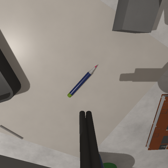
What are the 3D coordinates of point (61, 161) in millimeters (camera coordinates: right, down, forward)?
(-70, 241, 333)

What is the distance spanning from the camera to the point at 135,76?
0.767 ft

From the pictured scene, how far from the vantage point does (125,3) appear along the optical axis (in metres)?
0.149

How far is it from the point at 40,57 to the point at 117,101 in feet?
0.631

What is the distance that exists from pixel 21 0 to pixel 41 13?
0.033 m

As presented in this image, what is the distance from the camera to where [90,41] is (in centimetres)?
19.7

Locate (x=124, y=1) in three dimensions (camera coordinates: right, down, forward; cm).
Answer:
(5.5, -11.5, 15.5)

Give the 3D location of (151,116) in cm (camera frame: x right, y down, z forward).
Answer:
(16.6, 8.1, 28.3)

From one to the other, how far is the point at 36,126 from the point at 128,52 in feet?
0.889

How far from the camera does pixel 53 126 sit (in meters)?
0.272

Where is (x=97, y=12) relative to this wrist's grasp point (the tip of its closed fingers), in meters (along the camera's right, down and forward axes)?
(0.020, -0.154, 0.057)

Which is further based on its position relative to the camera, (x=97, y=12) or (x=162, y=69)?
(x=162, y=69)

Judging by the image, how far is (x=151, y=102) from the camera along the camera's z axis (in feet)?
0.872

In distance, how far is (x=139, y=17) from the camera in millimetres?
150

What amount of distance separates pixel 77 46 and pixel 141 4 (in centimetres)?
10.7

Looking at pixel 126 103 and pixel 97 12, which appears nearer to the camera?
pixel 97 12

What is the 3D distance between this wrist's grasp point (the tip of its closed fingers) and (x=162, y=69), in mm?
202

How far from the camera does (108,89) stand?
0.792 feet

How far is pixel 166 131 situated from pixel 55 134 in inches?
11.34

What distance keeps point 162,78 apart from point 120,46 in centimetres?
11.8

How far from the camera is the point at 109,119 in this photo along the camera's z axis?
27.7cm

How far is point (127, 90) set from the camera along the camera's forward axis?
9.70 inches
